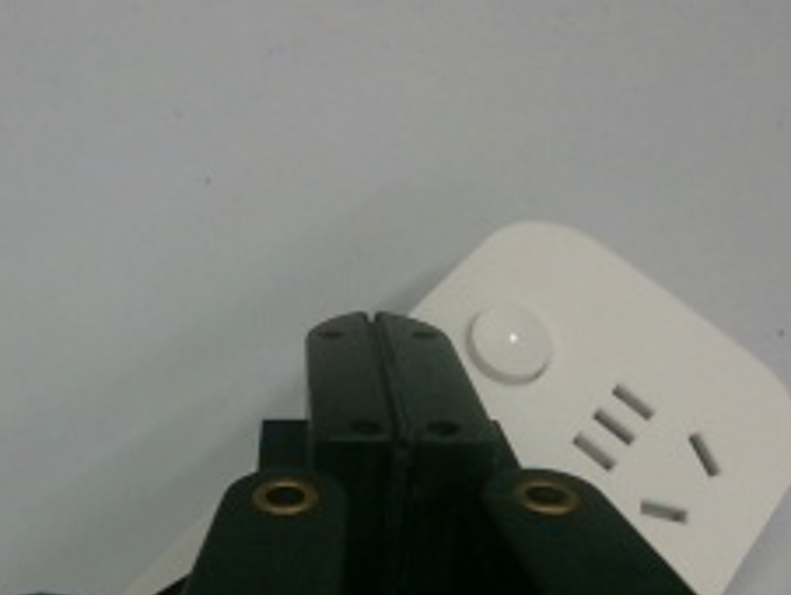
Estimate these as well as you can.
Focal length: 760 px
With only rightward moves allowed in the camera's view, which of the white power strip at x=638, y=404 or the round button at x=509, y=334 should be moved to close the gap between them?
The round button
In photo terms, if a rope tied to the white power strip is pulled leftwards, does the white power strip move toward the centre or away from the centre?
Toward the centre
